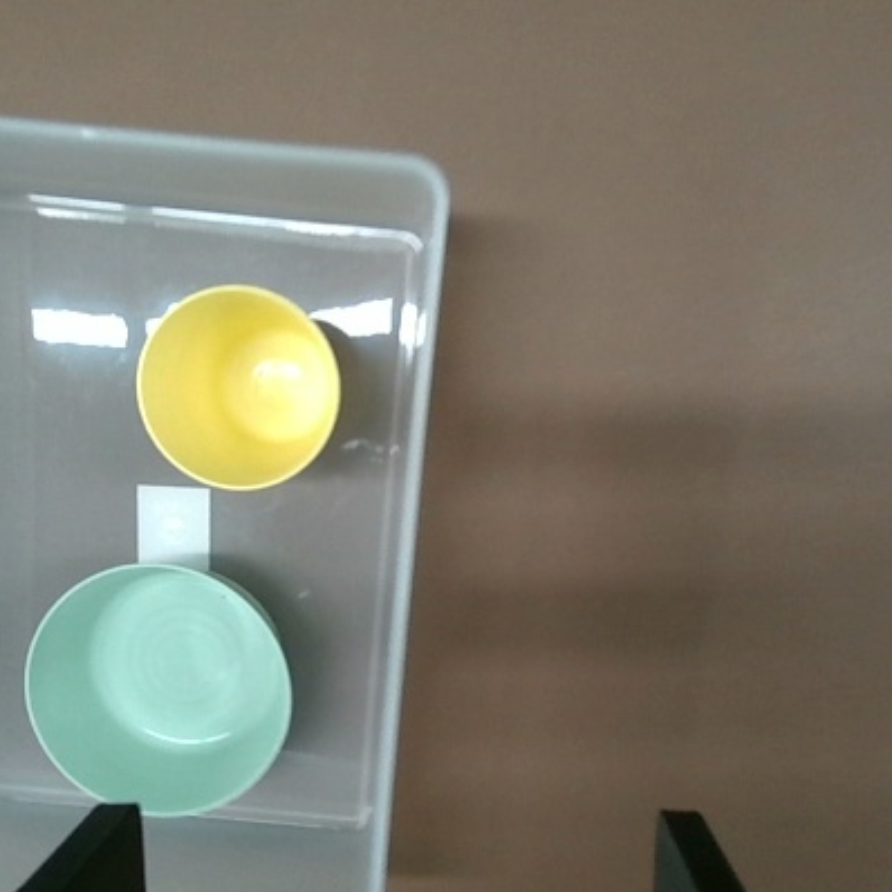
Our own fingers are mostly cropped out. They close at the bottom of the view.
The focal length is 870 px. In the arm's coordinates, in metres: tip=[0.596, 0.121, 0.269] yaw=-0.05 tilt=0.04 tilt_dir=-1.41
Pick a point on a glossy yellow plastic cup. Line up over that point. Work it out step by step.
Glossy yellow plastic cup: pixel (238, 379)
Where the gripper would land: (432, 586)
Gap right in the image ≈ -0.088 m
Gap up in the image ≈ 0.102 m
Image right, in the arm's axes = (cos(yaw), sin(yaw)) = (cos(-0.05), sin(-0.05)) = (0.999, -0.050)
Image up, in the arm's axes = (-sin(yaw), cos(yaw)) = (0.050, 0.999)
Move = gap right * image right + gap up * image up = -0.088 * (0.999, -0.050) + 0.102 * (0.050, 0.999) = (-0.083, 0.106) m
Goal = tip + move = (0.596, 0.121) + (-0.083, 0.106) = (0.513, 0.227) m
Distance to move = sqrt((-0.083)^2 + 0.106^2) = 0.135 m
Lined up already (within 0.02 m)? 0.135 >= 0.02, so no
